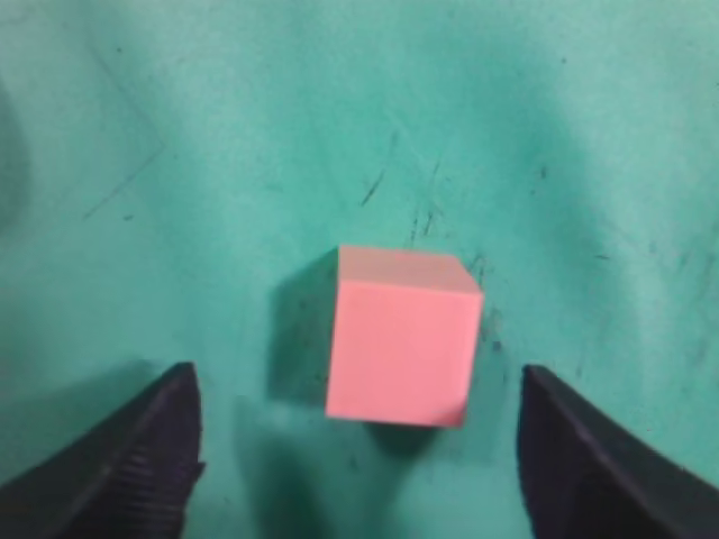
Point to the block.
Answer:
(401, 335)

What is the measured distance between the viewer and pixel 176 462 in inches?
4.00

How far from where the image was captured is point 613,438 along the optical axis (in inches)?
3.48

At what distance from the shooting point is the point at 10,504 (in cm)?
6.7

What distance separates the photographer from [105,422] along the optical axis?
3.50 inches

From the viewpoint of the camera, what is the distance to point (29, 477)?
7.3 cm

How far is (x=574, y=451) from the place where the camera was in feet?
0.297

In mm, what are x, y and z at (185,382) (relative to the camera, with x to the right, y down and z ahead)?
(-34, 25, 106)

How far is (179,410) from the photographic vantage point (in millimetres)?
102

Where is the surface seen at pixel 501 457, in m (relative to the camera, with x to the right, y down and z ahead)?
(0.037, 0.056, 0.148)

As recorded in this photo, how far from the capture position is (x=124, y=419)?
8.9 centimetres

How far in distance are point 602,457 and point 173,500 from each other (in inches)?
2.92
